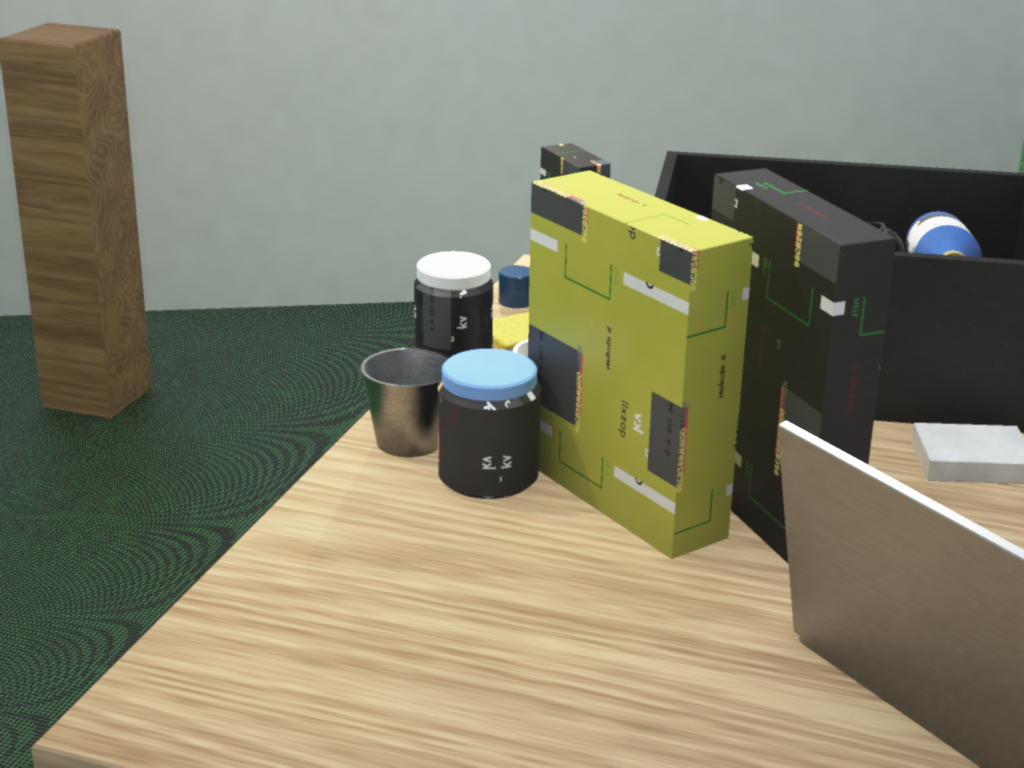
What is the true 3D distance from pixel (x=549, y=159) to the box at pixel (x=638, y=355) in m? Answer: 0.54
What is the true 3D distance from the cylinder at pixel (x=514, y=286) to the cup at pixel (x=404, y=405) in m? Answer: 0.39
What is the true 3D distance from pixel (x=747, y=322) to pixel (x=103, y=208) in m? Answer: 2.39
